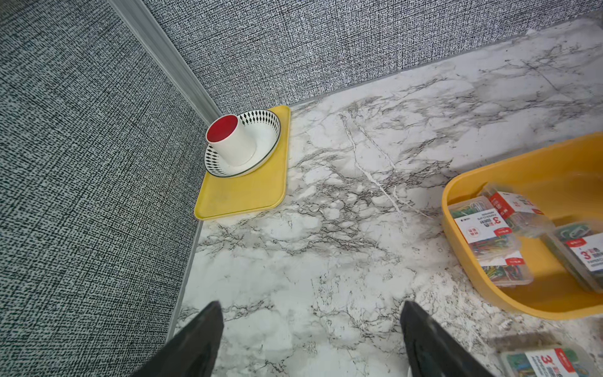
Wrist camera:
The forward distance from the fingertips along the gripper's pointing direction to the flat yellow tray @ (241, 192) is 34.8 centimeters.
The lateral offset of the flat yellow tray @ (241, 192) from the gripper fingertips is 14.6 centimeters to the left.
